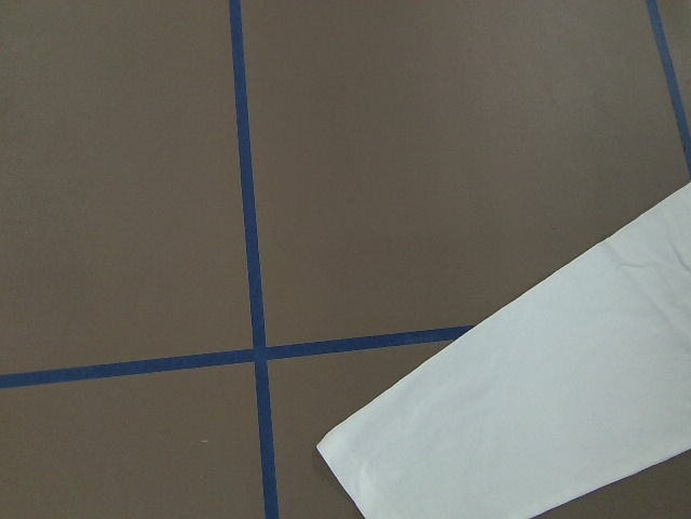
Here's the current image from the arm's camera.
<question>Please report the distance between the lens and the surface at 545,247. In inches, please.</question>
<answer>17.0 inches</answer>
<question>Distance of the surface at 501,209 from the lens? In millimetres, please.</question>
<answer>435 millimetres</answer>
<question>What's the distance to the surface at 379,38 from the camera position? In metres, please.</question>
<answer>0.455 metres</answer>
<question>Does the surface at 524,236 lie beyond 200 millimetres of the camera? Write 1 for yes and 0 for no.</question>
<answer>1</answer>
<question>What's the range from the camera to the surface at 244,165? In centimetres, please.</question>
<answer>42.3 centimetres</answer>
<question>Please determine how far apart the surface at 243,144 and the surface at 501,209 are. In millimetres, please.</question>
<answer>228 millimetres</answer>
